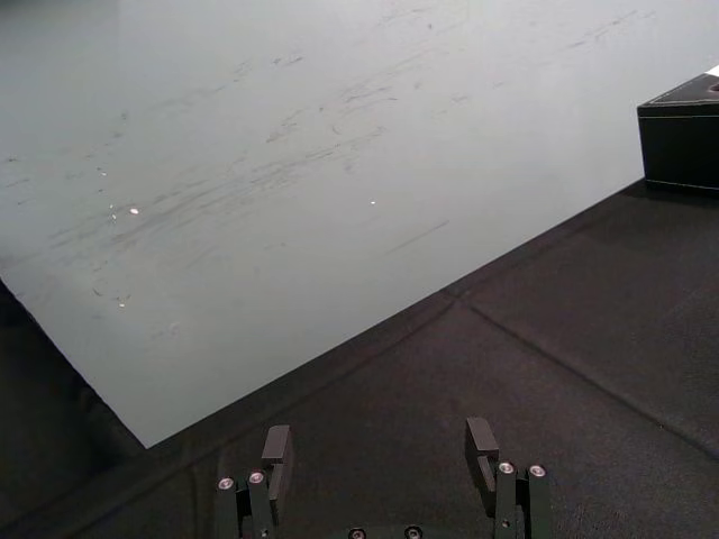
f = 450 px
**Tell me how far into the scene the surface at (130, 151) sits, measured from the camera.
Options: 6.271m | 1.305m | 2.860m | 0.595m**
0.595m

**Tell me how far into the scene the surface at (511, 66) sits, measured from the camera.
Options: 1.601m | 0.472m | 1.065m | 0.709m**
0.709m

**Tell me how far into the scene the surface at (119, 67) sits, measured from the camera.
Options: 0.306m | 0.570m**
0.570m

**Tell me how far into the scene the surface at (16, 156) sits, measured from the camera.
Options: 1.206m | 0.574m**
0.574m

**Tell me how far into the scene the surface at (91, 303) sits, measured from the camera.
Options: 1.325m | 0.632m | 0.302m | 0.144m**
0.632m

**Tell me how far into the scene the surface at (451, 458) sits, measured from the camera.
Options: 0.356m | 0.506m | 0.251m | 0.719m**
0.356m

